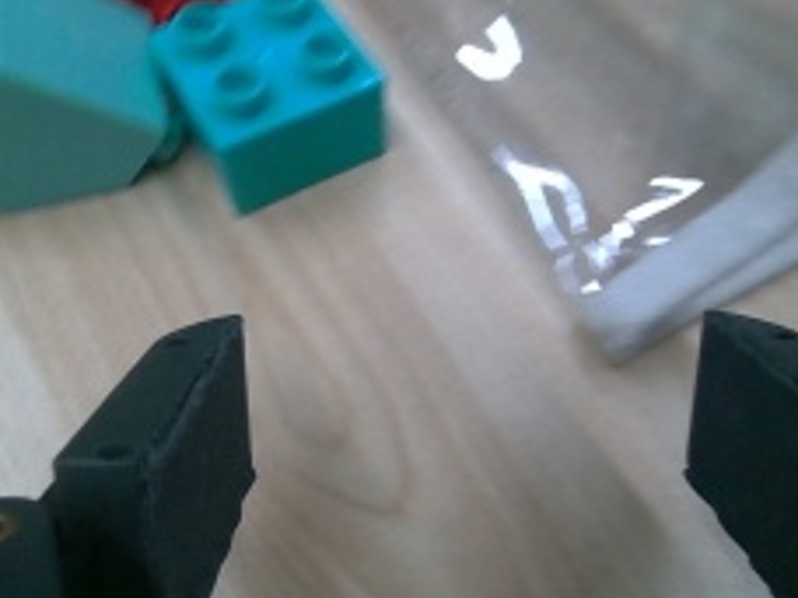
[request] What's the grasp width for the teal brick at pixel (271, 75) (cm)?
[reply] Approximately 3.1 cm.
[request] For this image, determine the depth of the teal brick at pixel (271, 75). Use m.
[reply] Depth: 0.131 m.
